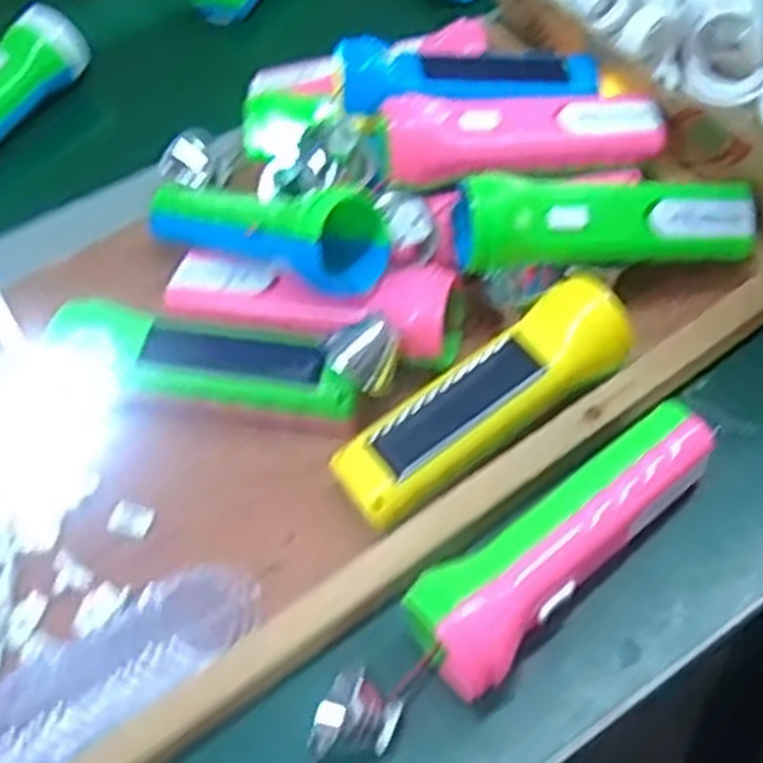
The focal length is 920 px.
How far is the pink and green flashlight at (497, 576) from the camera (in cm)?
39.4
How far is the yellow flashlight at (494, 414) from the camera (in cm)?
45.2
